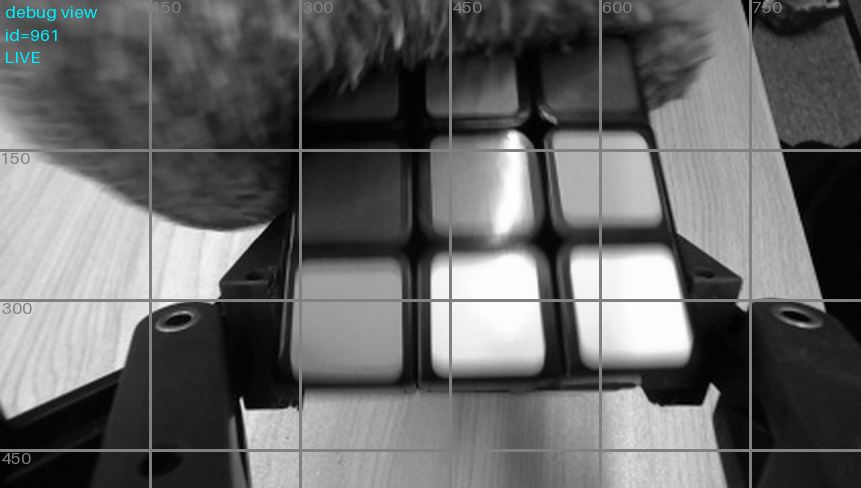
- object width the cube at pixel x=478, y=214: 0.7 inches
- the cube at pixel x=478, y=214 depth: 2.8 inches
